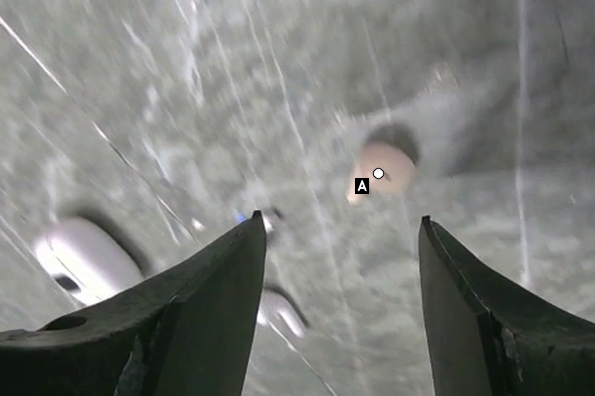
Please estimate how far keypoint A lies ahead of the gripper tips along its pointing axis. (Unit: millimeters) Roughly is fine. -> 27 mm
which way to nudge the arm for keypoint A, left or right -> right
